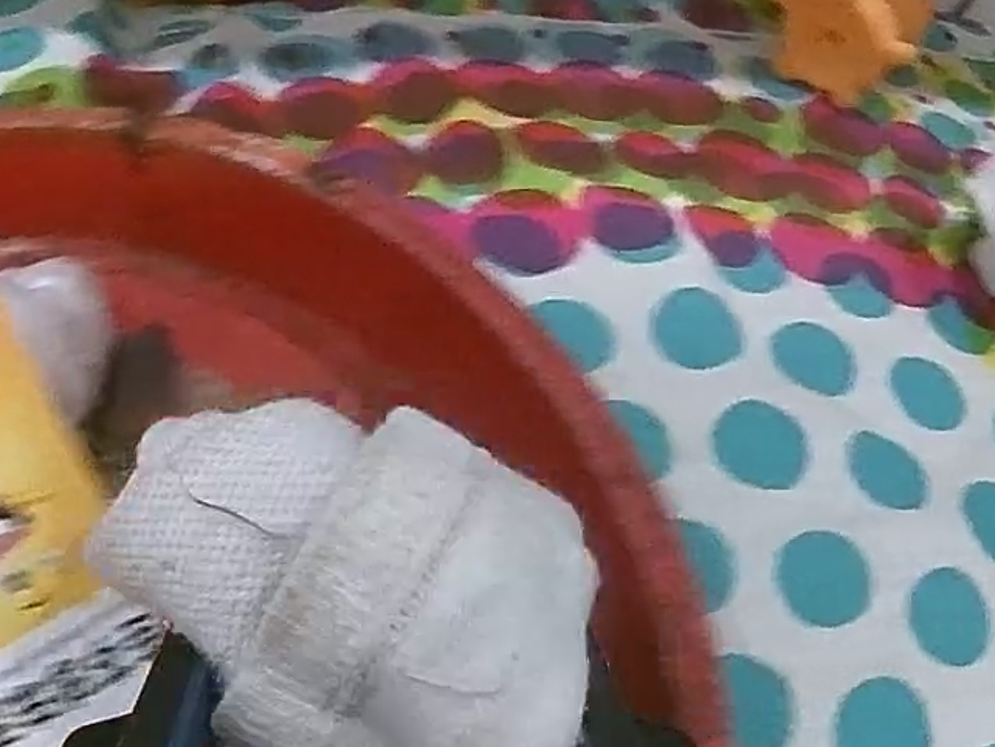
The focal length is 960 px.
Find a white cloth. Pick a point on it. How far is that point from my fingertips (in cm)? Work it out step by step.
Where the fingertips would meet: pixel (380, 649), depth ≈ 13.1 cm
White cloth: pixel (389, 605), depth ≈ 9.8 cm
Ahead = object depth − fingertip depth = 9.8 − 13.1 = -3.3 cm
Right of the fingertips ≈ 0.1 cm
Down from the fingertips ≈ -1.3 cm
Total distance = √(ahead² + right² + down²) = √((-3.3)² + 0.1² + (-1.3)²) = 3.5 cm
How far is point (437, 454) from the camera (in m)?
0.111
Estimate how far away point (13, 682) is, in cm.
14.5
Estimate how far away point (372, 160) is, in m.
0.275
